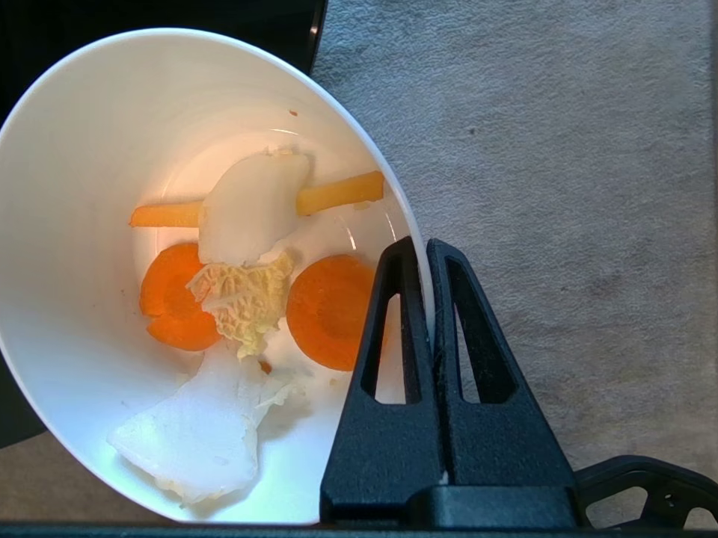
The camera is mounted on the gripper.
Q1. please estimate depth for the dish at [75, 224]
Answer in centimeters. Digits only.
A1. 15

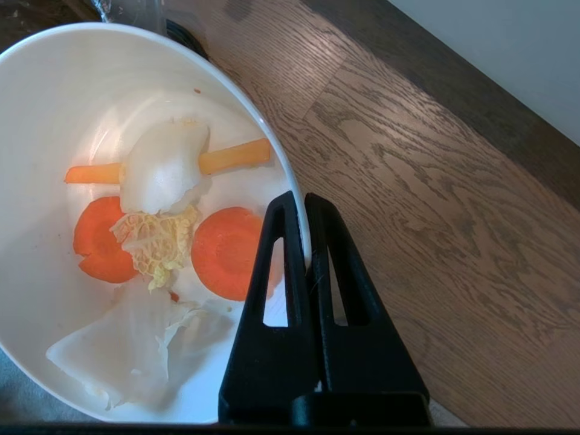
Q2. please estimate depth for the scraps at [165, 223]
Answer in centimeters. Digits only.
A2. 14

